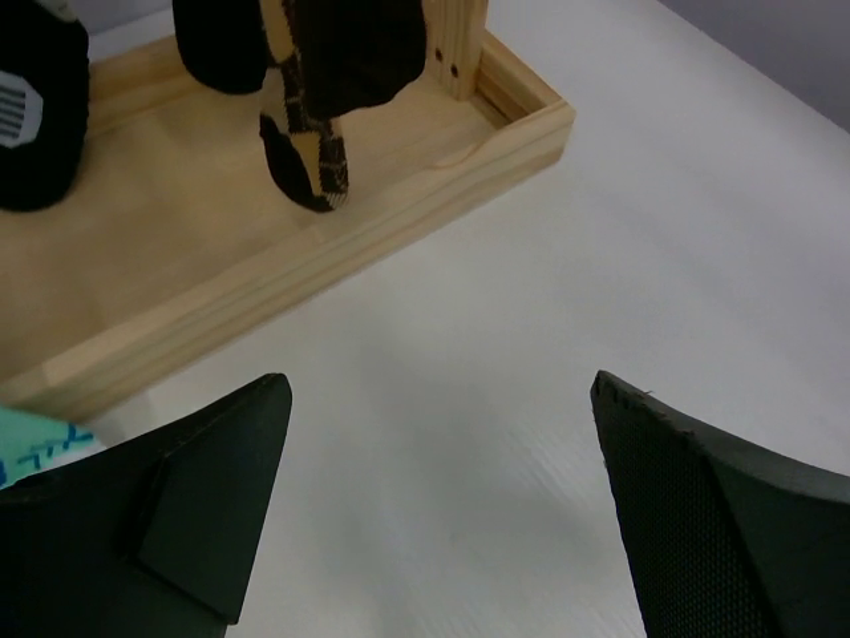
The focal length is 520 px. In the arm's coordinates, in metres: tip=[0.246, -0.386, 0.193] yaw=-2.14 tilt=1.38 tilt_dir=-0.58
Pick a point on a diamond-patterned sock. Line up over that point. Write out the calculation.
Diamond-patterned sock: at (306, 146)
Spot straight below the gripper: (417, 496)
Gap right in the image ≈ -0.059 m
Gap up in the image ≈ 0.132 m
Image right, in the arm's axes = (cos(yaw), sin(yaw)) = (cos(-2.14), sin(-2.14)) = (-0.539, -0.842)
Image up, in the arm's axes = (-sin(yaw), cos(yaw)) = (0.842, -0.539)
Move = gap right · image right + gap up · image up = -0.059 · (-0.539, -0.842) + 0.132 · (0.842, -0.539) = (0.143, -0.021) m
New position = tip + move = (0.246, -0.386) + (0.143, -0.021) = (0.389, -0.407) m
Length of the move = √(0.143² + (-0.021)²) = 0.145 m
Lined up before moving (within 0.02 m)? 0.145 ≥ 0.02, so no
